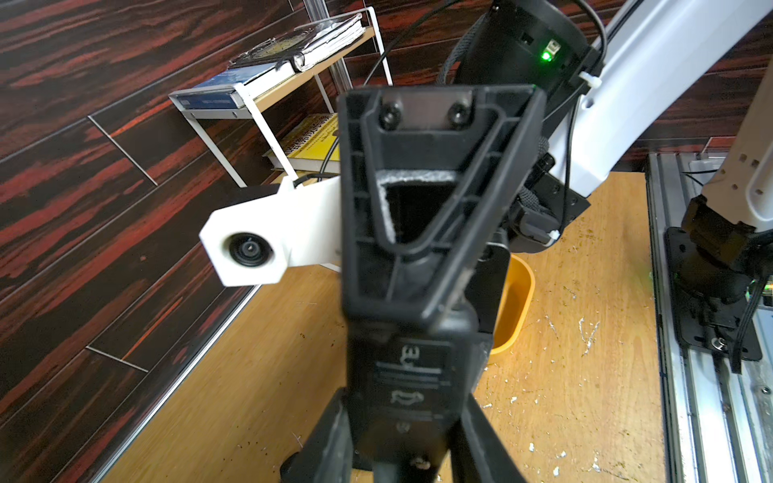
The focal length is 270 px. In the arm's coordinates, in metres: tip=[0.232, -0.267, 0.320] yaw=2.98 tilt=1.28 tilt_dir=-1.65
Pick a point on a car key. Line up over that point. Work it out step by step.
Car key: at (415, 376)
Where the gripper would land: (396, 397)
Error right in the picture ≈ 0.012 m
Error up in the picture ≈ -0.006 m (measured in the arm's xy plane; from this camera angle, the point appears above the landing spot)
Picture right, in the arm's axes = (cos(yaw), sin(yaw)) = (cos(2.98), sin(2.98)) = (-0.987, 0.161)
Picture up, in the arm's axes = (-sin(yaw), cos(yaw)) = (-0.161, -0.987)
Move = error right × picture right + error up × picture up = 0.012 × (-0.987, 0.161) + (-0.006) × (-0.161, -0.987) = (-0.011, 0.008) m
Target = tip + move = (0.232, -0.267) + (-0.011, 0.008) = (0.221, -0.259) m
Distance to move = √((-0.011)² + 0.008²) = 0.014 m
Lined up before moving (within 0.02 m)? 0.014 < 0.02, so yes
